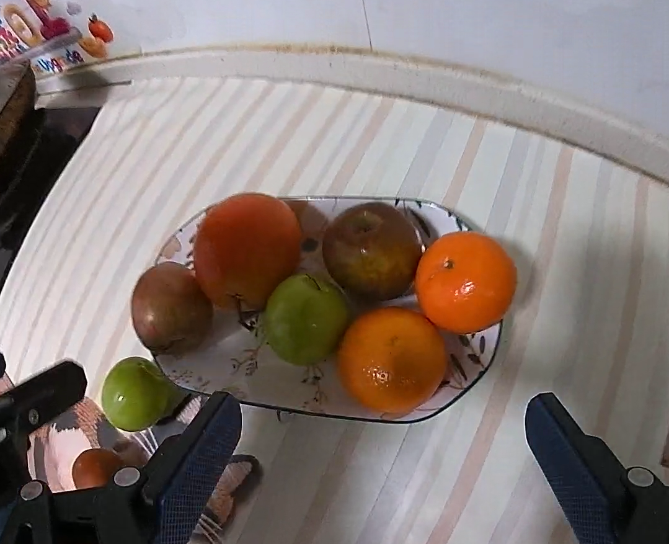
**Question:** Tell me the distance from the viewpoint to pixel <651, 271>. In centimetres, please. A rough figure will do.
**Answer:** 23 cm or so.

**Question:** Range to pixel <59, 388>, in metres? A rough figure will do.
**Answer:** It's roughly 0.12 m from the lens.

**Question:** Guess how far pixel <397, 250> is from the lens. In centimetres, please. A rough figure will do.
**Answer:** It's 22 cm away.

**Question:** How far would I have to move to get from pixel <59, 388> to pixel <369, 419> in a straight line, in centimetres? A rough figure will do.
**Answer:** About 17 cm apart.

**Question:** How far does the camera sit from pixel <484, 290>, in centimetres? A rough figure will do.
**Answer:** Depth: 20 cm.

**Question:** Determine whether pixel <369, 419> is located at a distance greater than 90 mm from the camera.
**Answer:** yes

